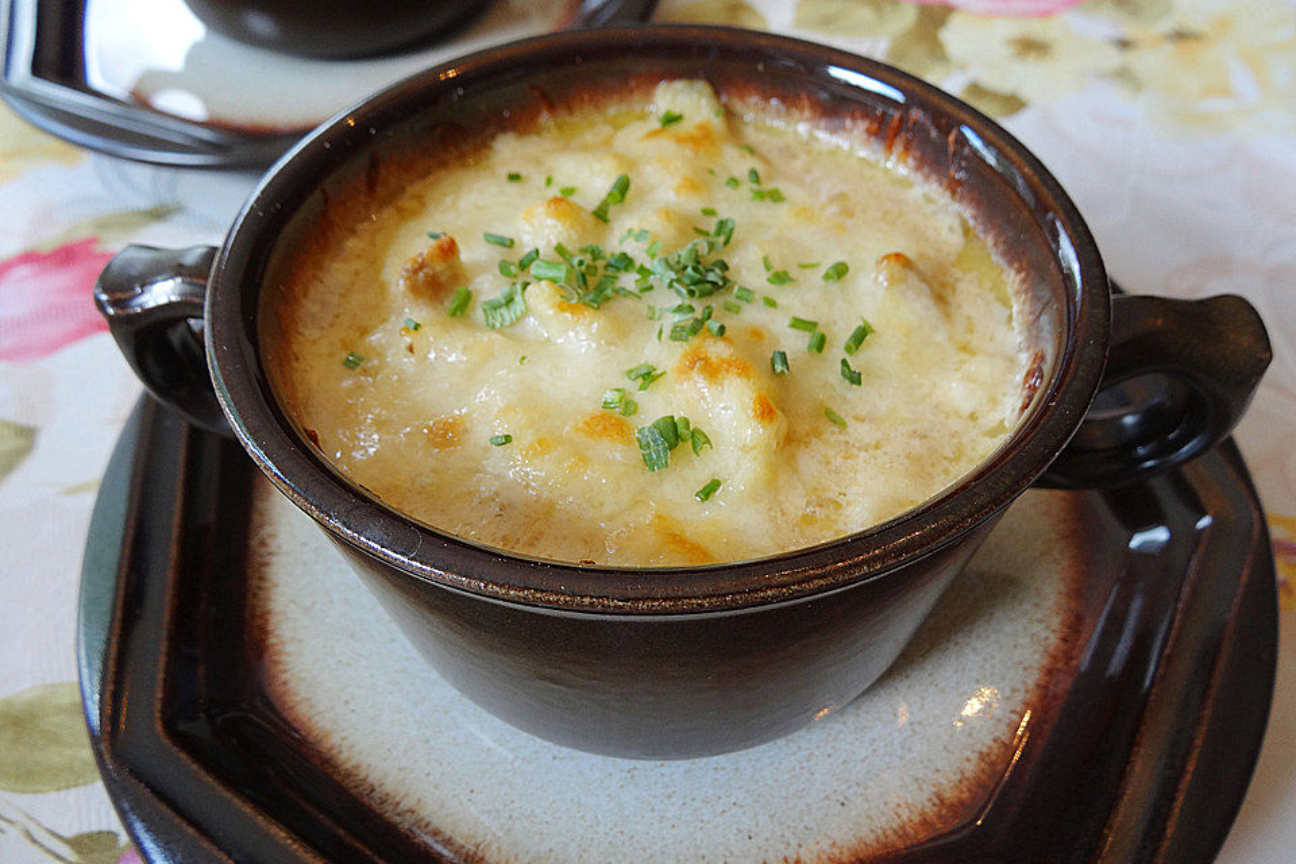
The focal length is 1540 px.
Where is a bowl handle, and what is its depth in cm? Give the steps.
Pixel: (1165, 388)
Opposite edges: (1068, 488), (1246, 301)
Apparent size = √((1246 − 1068)² + (488 − 301)²) = 258 px
True size ≈ 3.3 cm
Depth = focal length × true size / apparent size = 1540 × 3.3 / 258 = 19.7 cm
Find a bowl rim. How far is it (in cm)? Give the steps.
Pixel: (597, 578)
Opposite edges: (205, 342), (1096, 369)
Apparent size = √((1096 − 205)² + (369 − 342)²) = 891 px
True size ≈ 10.3 cm
Depth = focal length × true size / apparent size = 1540 × 10.3 / 891 = 17.8 cm
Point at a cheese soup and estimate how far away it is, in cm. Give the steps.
Pixel: (652, 335)
Opposite edges: (269, 346), (1019, 330)
Apparent size = √((1019 − 269)² + (346 − 330)²) = 750 px
True size ≈ 10.4 cm
Depth = focal length × true size / apparent size = 1540 × 10.4 / 750 = 21.4 cm
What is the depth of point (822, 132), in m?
0.247
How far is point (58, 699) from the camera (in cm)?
22.4
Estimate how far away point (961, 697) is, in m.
0.209
